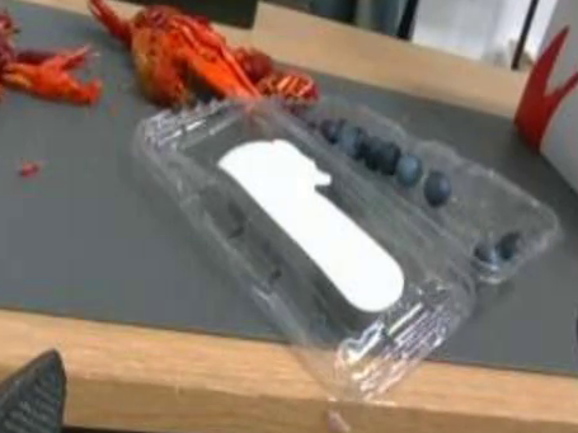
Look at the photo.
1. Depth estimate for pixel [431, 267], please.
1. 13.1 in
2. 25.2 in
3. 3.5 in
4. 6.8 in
1
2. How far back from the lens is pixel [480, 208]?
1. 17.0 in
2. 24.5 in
1
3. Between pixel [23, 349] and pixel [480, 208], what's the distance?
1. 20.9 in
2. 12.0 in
2
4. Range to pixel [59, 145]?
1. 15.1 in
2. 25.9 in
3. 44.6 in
1
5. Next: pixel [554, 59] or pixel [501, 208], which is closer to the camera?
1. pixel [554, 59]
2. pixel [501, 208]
2
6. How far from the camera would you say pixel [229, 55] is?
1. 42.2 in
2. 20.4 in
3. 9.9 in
2
